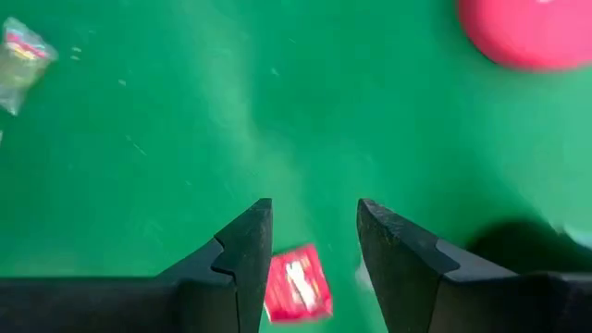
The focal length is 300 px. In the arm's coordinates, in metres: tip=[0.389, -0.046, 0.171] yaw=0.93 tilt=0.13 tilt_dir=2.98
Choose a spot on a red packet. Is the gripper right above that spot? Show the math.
Red packet: pixel (296, 287)
Going straight down, the gripper lands at: (317, 139)
Offset right in the image ≈ -0.018 m
Offset up in the image ≈ -0.153 m
Image right, in the arm's axes = (cos(yaw), sin(yaw)) = (cos(0.93), sin(0.93)) = (0.598, 0.802)
Image up, in the arm's axes = (-sin(yaw), cos(yaw)) = (-0.802, 0.598)
Move = offset right · image right + offset up · image up = -0.018 · (0.598, 0.802) + (-0.153) · (-0.802, 0.598) = (0.112, -0.106) m
Target = tip + move = (0.389, -0.046) + (0.112, -0.106) = (0.501, -0.152) m
Length of the move = √(0.112² + (-0.106)²) = 0.154 m
Lined up (within 0.02 m)? 0.154 ≥ 0.02, so no
